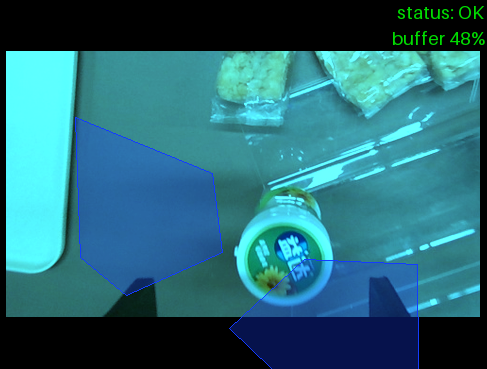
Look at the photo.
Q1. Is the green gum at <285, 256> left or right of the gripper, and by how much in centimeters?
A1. 0.7 to the right

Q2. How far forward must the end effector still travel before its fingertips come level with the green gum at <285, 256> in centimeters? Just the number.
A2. 4.9

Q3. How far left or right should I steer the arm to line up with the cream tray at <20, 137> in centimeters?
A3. 27.0 to the left

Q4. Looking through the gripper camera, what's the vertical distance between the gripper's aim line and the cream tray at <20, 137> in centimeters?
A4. 4.4 up

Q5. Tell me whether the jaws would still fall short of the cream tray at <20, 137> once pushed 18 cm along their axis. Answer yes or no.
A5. yes

